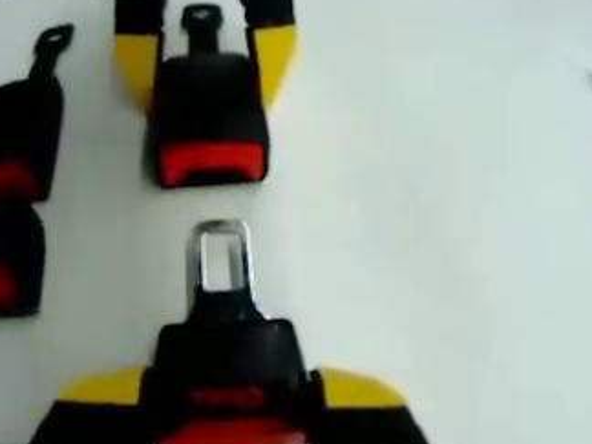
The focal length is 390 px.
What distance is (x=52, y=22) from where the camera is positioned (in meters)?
0.228

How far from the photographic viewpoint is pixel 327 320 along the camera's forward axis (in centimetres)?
15.6

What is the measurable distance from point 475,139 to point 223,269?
17.6 centimetres

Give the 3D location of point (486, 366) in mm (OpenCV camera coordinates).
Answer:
(92, 66, 156)

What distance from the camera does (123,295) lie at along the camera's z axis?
0.476 feet

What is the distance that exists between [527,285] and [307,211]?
127 mm

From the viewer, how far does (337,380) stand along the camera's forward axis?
10.0 cm

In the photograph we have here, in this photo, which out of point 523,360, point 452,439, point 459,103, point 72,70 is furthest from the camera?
point 459,103

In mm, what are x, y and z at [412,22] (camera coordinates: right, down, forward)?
(105, -162, 284)

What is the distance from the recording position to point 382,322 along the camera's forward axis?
15.9 cm

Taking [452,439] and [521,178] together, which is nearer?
[452,439]

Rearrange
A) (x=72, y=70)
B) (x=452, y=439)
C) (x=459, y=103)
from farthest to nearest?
(x=459, y=103) > (x=72, y=70) > (x=452, y=439)

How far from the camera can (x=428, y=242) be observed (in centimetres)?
18.2

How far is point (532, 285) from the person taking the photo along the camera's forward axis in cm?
18.0

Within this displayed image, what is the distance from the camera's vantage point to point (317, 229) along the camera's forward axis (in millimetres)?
175

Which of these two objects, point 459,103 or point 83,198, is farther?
point 459,103

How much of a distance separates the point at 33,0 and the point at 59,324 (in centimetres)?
29.9

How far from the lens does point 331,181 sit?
0.621 feet

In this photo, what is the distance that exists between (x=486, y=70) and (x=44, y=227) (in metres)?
0.323

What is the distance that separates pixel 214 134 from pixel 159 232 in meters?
0.050

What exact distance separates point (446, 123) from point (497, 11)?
24.5 cm

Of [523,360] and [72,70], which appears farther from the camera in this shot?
[72,70]

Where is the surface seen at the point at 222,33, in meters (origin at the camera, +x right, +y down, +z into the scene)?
(-0.046, -0.128, 0.238)
